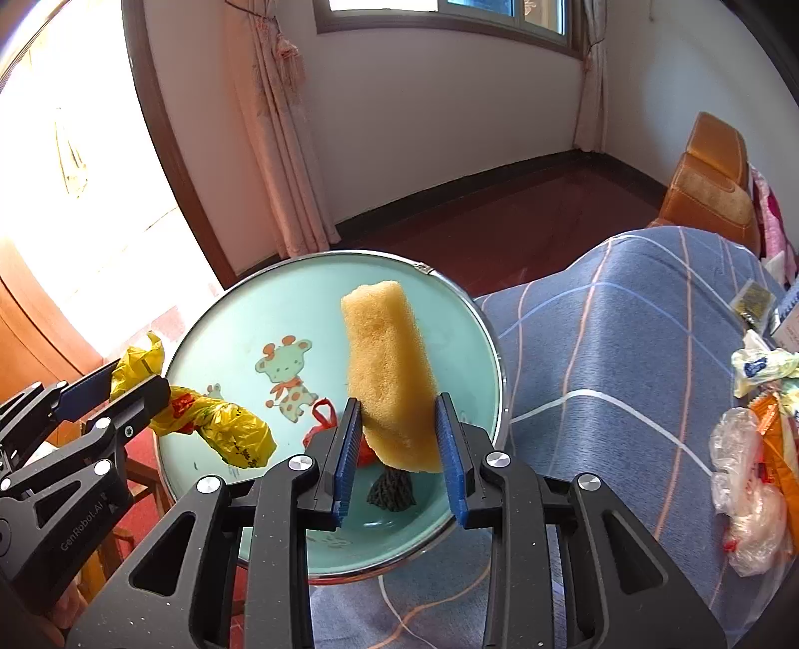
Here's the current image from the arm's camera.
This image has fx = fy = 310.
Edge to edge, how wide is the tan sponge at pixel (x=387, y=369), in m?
around 0.034 metres
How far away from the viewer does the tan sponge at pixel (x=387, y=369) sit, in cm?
around 11.5 centimetres
